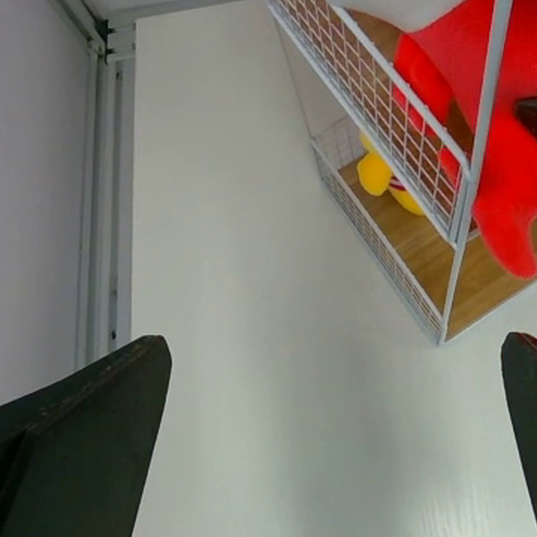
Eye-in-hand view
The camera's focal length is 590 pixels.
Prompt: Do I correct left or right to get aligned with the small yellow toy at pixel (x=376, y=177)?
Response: right

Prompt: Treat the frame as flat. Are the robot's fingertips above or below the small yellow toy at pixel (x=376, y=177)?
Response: below

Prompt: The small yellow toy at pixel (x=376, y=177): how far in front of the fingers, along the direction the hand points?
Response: 28.6cm

